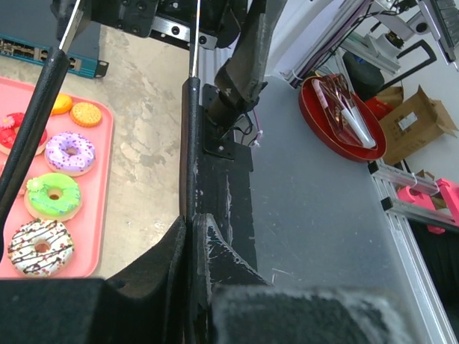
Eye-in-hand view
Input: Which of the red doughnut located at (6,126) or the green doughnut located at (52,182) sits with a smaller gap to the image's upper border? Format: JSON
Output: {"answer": "the red doughnut"}
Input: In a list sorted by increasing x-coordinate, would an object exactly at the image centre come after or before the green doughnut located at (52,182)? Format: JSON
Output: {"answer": "after"}
